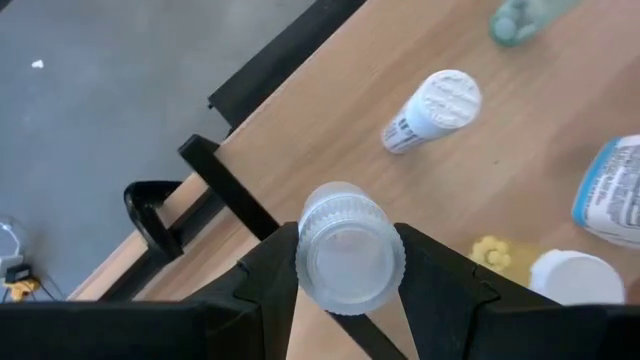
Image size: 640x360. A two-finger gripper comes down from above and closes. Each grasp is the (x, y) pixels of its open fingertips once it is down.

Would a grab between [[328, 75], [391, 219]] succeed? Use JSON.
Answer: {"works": false, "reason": "slips"}

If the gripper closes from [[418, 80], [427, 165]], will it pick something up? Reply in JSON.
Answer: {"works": true}

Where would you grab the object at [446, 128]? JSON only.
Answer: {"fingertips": [[387, 80], [453, 164]]}

